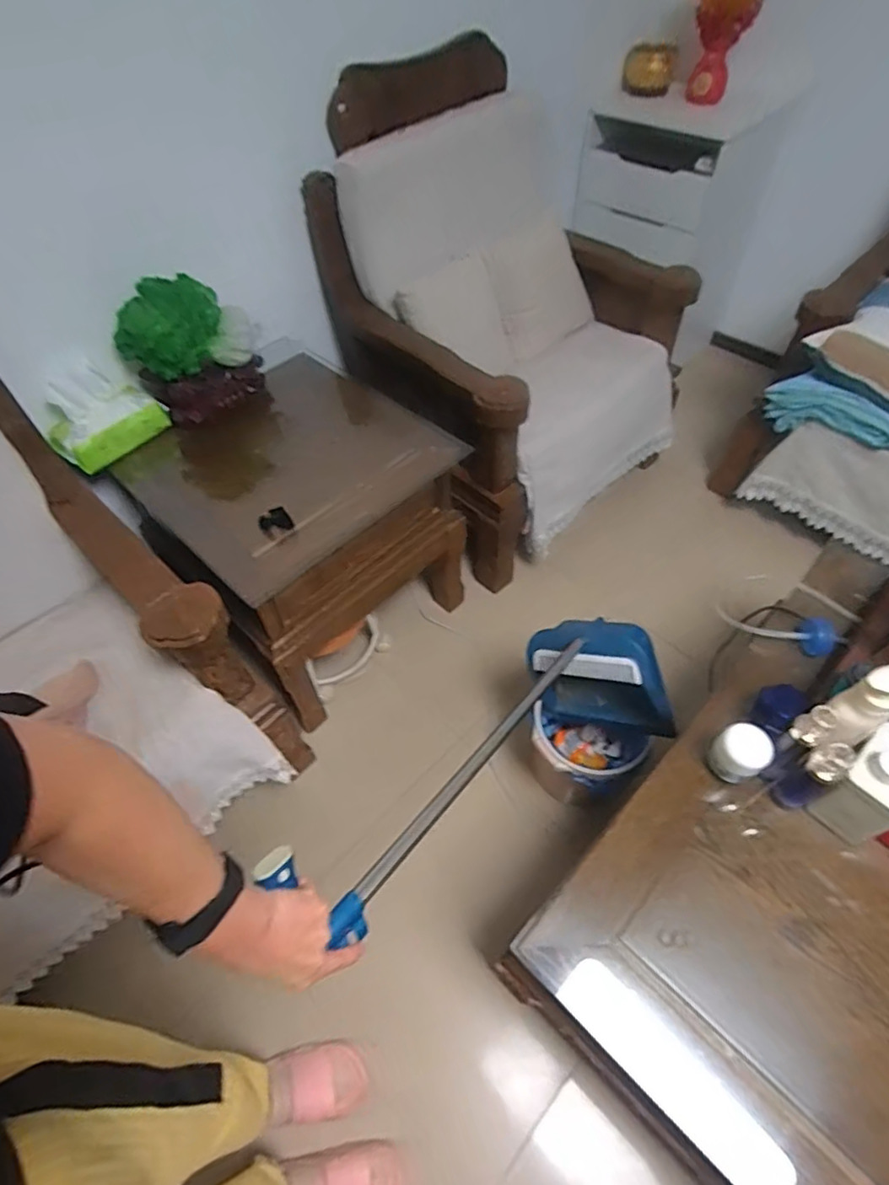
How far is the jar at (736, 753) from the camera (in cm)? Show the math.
Opposite edges: (706, 753), (774, 753)
Actual size ~ 10.4 cm
Size in pixels = 774 - 706 = 68 px
Focal length ~ 590 px
Distance = focal length * actual size / size in pixels = 590 * 10.4 / 68 = 90.2 cm
